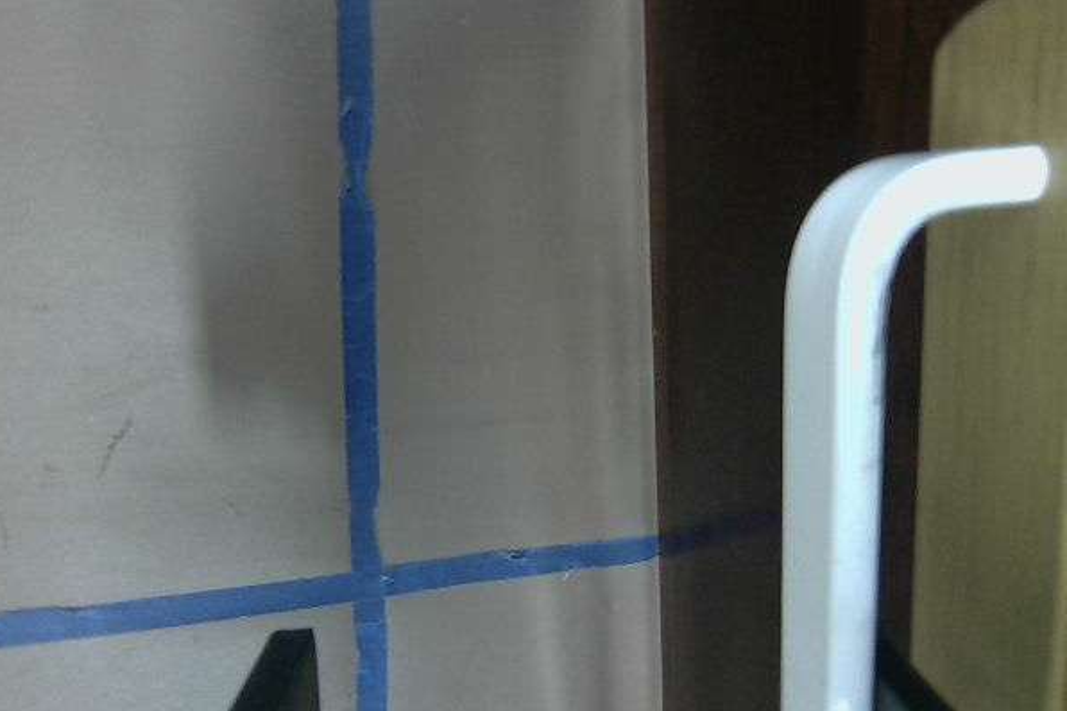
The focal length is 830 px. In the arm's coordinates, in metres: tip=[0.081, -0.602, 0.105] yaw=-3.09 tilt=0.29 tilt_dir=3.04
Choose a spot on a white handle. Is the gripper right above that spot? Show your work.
White handle: pixel (858, 230)
Going straight down, the gripper lands at: (442, 474)
Error right in the image ~ 0.041 m
Error up in the image ~ 0.078 m
Image right, in the arm's axes = (cos(yaw), sin(yaw)) = (cos(-3.09), sin(-3.09)) = (-0.999, -0.052)
Image up, in the arm's axes = (-sin(yaw), cos(yaw)) = (0.052, -0.999)
Move = error right * image right + error up * image up = 0.041 * (-0.999, -0.052) + 0.078 * (0.052, -0.999) = (-0.037, -0.080) m
New position = tip + move = (0.081, -0.602) + (-0.037, -0.080) = (0.044, -0.682) m
Distance to move = sqrt((-0.037)**2 + (-0.080)**2) = 0.088 m
Lined up (within 0.02 m)? 0.088 >= 0.02, so no
